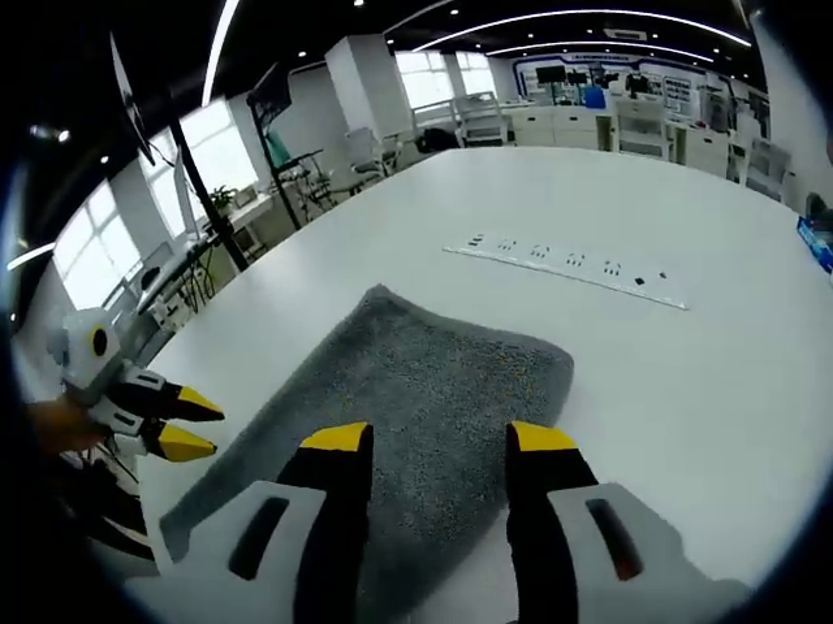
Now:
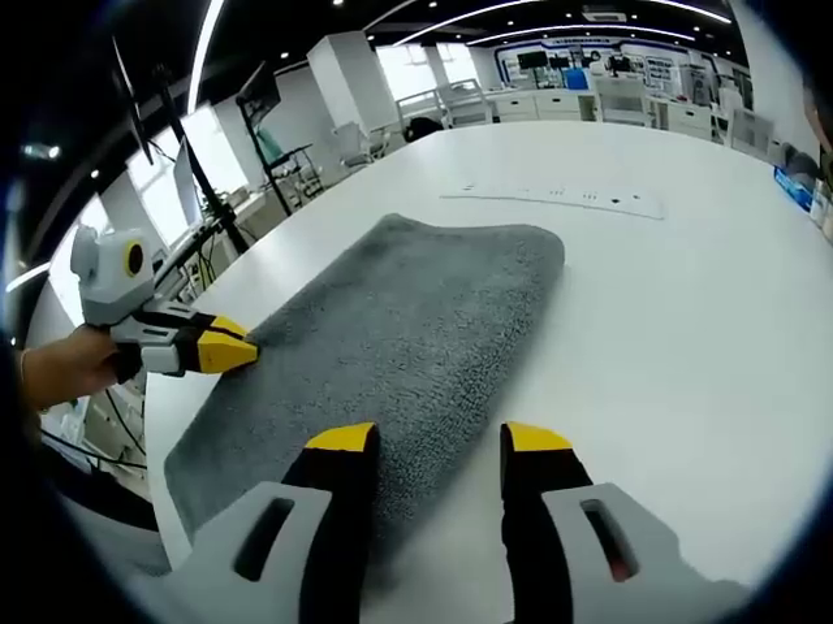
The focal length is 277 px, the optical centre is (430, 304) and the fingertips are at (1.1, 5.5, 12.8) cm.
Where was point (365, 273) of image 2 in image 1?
[345, 368]
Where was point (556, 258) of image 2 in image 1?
[562, 384]
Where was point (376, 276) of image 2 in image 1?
[357, 376]
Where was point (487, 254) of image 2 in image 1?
[485, 365]
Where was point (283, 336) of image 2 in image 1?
[262, 438]
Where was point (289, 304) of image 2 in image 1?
[267, 407]
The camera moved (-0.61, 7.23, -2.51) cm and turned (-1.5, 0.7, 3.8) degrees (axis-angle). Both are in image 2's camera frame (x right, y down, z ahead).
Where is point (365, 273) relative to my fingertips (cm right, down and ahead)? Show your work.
Same point in image 1: (345, 368)
Lens distortion: small
With the camera's turn undone = (345, 368) rotated by (1.5, -0.7, -3.8) degrees = (346, 366)
Parallax in y = 366 - 273 = 93 px
Pixels from centre = 366 - 304 = 62 px
Depth = (focal length * move down - pixels from centre * move ahead) / parallax = (277 * 7.23 - 62 * (-2.51)) / 93 = (2002.71 - (-155.62)) / 93 = 2158.33 / 93 = 23.2 cm
Right of the camera ~ -5.6 cm
Down from the camera ~ -2.6 cm
Offset = (right, down, depth) - fingertips = (-5.6, -2.6, 23.2) - (1.1, 5.5, 12.8) = (-6.7, -8.1, 10.4) cm
Would closing now pinch that exact spot? no
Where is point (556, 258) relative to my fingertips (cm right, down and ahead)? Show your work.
Same point in image 1: (562, 384)
Lens distortion: too large to triangulate
Estimated depth ~ 16.9 cm
Right of the camera ~ 8.4 cm
Down from the camera ~ -3.1 cm
Offset = (right, down, depth) - fingertips = (8.4, -3.1, 16.9) - (1.1, 5.5, 12.8) = (7.3, -8.6, 4.1) cm
Would closing now pinch that exact spot? no
